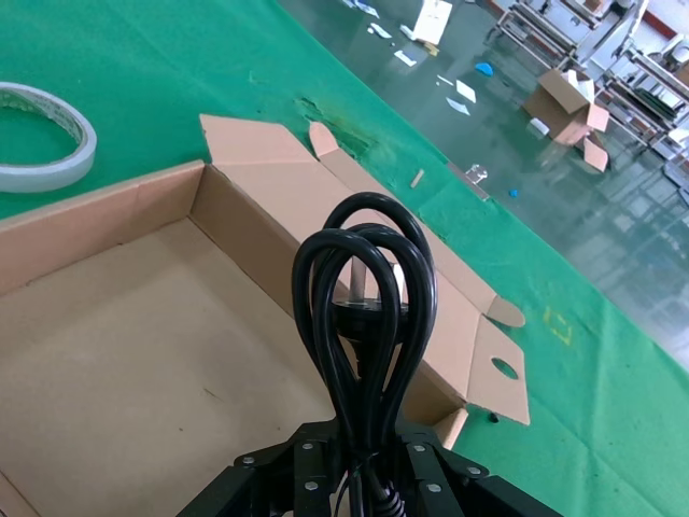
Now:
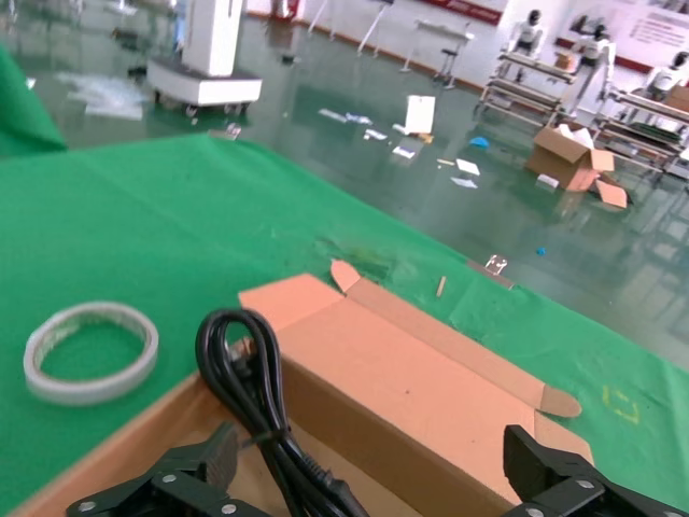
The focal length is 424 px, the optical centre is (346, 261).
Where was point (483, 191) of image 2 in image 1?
[474, 121]
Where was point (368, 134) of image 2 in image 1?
[373, 28]
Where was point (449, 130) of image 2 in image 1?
[457, 48]
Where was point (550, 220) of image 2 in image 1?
[529, 167]
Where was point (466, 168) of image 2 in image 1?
[464, 92]
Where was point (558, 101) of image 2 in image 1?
[574, 46]
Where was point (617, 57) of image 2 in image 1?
[647, 12]
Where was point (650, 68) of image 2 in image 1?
[674, 34]
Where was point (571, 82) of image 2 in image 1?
[593, 27]
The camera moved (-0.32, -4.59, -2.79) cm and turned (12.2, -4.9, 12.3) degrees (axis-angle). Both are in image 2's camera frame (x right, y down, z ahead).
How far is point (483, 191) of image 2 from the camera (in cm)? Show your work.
Match in image 1: (474, 121)
Lens distortion: small
Corrected for the turn = (474, 121) rotated by (-12.2, 4.9, -12.3) degrees = (484, 186)
Disparity in y = 186 - 191 = -5 px, too small to triangulate
Estimated depth ≈ 335.5 cm
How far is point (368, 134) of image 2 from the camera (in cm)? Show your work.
Match in image 1: (373, 28)
Lens distortion: small
Corrected for the turn = (373, 28) rotated by (-12.2, 4.9, -12.3) degrees = (368, 129)
Disparity in y = 129 - 134 = -5 px, too small to triangulate
Estimated depth ≈ 370.1 cm
